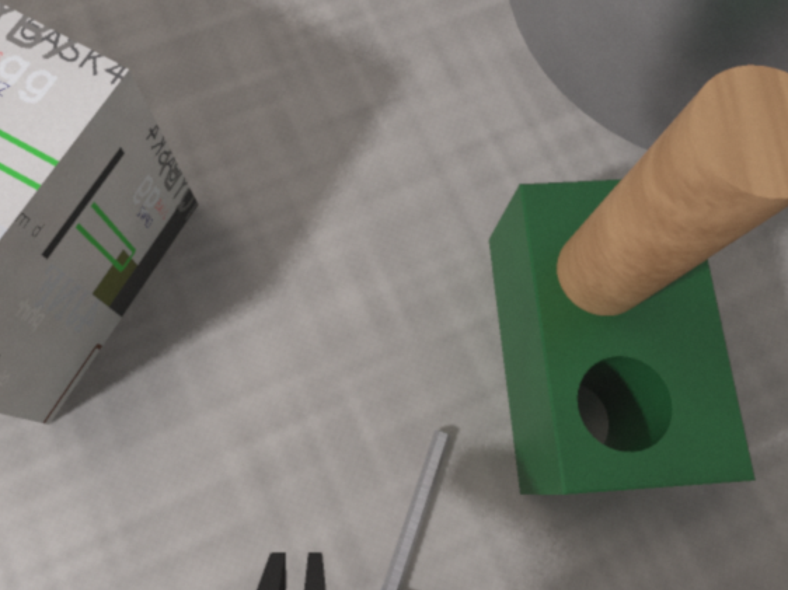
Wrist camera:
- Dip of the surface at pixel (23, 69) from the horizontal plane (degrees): 0
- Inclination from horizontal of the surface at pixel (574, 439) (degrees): 0
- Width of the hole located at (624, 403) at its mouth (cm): 1.9
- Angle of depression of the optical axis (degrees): 73
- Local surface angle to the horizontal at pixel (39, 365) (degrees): 90
